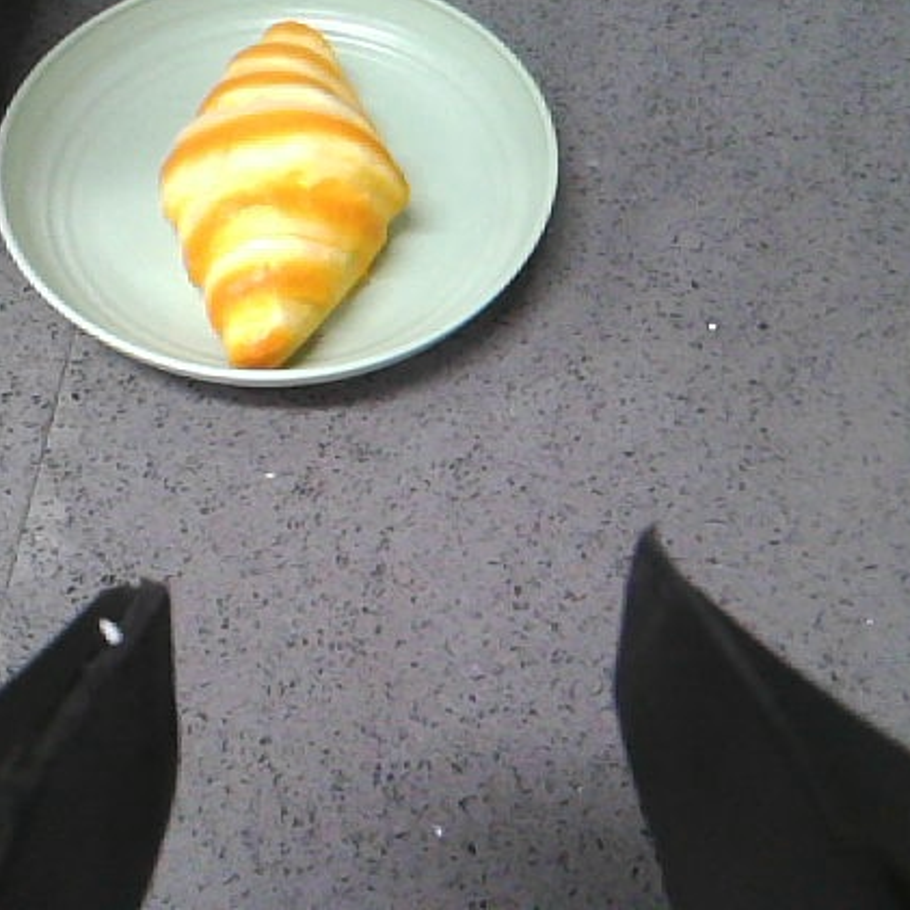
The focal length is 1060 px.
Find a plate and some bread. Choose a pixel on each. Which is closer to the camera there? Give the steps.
Plate: pixel (96, 119), depth ≈ 40.3 cm
Bread: pixel (282, 184), depth ≈ 33.6 cm
Comparison: 33.6 < 40.3
Closer to the camera: bread
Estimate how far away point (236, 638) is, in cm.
30.5
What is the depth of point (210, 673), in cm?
30.0
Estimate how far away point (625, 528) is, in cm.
32.5
